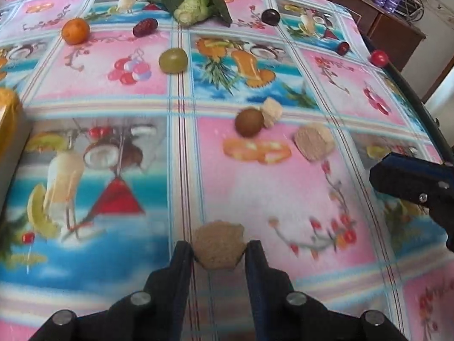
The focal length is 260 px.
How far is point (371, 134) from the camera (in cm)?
23.3
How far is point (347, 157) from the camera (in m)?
0.207
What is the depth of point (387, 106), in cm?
27.6
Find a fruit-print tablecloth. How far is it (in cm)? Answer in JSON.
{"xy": [119, 74], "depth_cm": 20.8}
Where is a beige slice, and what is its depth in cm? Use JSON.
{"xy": [219, 244], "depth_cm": 11.1}
